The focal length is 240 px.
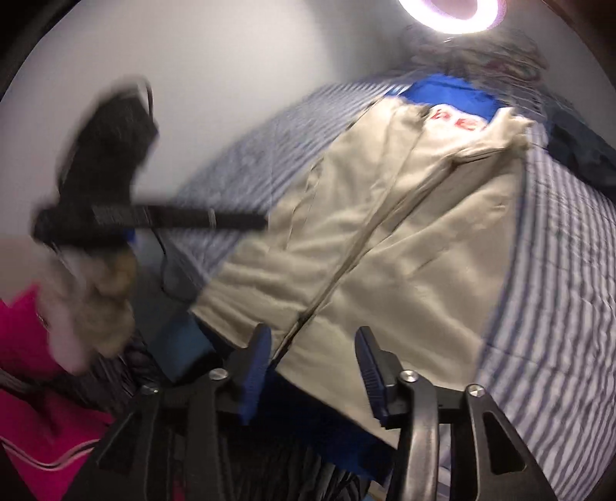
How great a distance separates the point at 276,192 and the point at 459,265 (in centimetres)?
28.9

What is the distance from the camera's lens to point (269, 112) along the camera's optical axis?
66.3cm

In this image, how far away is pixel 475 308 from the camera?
0.155 metres

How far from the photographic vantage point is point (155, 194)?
0.543 m

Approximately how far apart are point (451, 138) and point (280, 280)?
369 millimetres

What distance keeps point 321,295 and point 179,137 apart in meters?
0.606

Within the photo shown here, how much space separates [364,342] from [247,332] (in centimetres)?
12.6

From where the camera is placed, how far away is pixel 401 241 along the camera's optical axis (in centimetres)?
20.7

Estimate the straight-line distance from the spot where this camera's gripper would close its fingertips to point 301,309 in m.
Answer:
0.070

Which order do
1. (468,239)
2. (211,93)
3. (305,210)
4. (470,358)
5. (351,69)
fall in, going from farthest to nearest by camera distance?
(351,69) > (211,93) > (305,210) > (468,239) > (470,358)

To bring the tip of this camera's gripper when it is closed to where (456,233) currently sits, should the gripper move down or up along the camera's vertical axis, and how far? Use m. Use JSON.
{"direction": "up", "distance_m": 0.062}

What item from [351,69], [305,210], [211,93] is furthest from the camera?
[351,69]

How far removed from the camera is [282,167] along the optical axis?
1.349 ft

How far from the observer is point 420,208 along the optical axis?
0.231m

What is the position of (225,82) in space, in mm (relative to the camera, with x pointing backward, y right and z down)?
(-523, -234, -526)

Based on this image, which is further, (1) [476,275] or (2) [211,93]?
(2) [211,93]

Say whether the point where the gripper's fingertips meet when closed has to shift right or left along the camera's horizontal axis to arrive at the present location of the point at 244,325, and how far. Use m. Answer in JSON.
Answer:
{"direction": "left", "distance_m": 0.055}

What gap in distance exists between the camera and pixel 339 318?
19.0cm

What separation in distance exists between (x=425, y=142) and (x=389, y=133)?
0.059 meters

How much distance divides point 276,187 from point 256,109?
0.451 m

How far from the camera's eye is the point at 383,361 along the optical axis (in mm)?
82

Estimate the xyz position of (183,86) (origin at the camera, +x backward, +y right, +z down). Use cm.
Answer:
(-45.3, -33.4, -47.7)

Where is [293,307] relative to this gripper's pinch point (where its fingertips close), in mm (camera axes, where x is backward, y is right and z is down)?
(-72, -11, 3)

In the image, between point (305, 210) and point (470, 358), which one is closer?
point (470, 358)

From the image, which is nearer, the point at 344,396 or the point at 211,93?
the point at 344,396

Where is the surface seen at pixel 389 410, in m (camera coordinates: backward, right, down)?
(-0.062, 0.027, 0.048)

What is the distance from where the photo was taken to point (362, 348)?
0.097m
